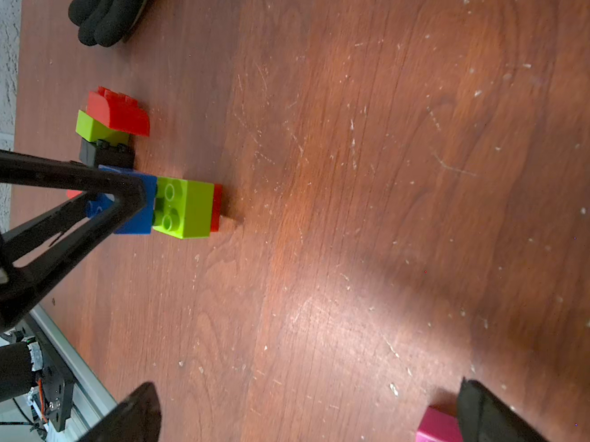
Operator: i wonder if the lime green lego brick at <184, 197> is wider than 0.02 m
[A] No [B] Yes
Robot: B
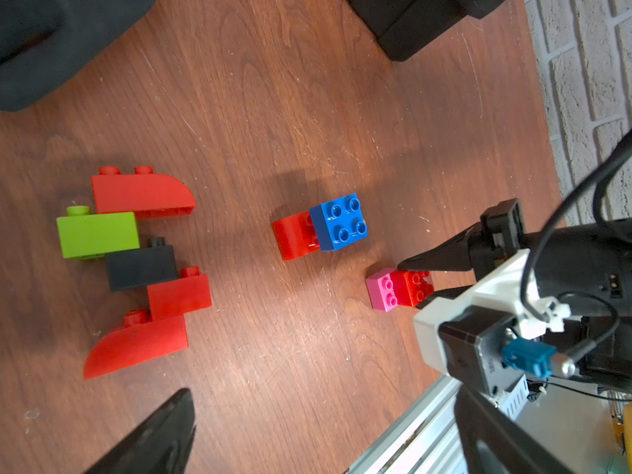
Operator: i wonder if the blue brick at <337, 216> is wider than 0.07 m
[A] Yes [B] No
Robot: B
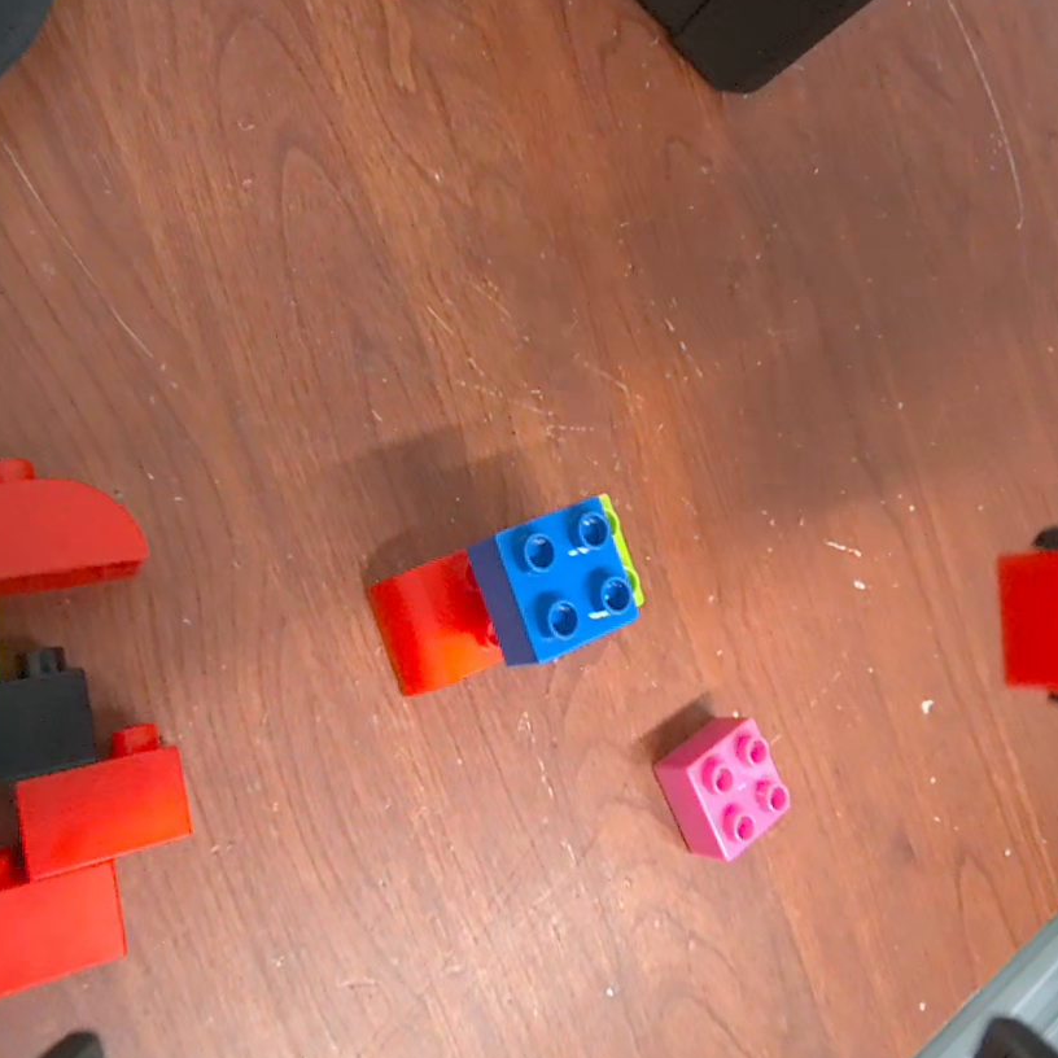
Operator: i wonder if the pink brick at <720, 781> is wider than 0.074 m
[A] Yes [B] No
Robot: B
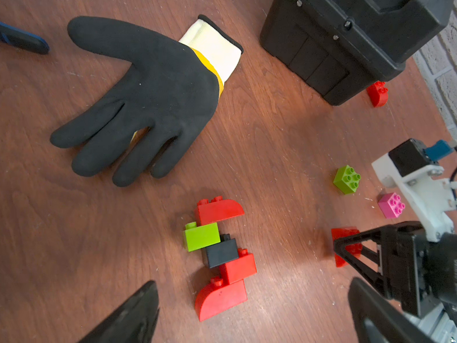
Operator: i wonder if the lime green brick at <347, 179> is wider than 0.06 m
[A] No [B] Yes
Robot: A
